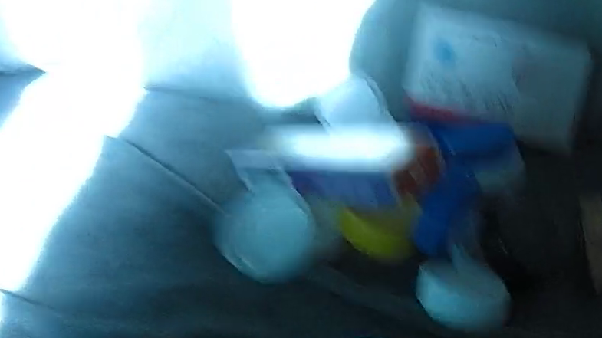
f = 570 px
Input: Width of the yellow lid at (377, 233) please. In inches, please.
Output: 1.2 inches
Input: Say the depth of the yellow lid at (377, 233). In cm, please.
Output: 25.5 centimetres
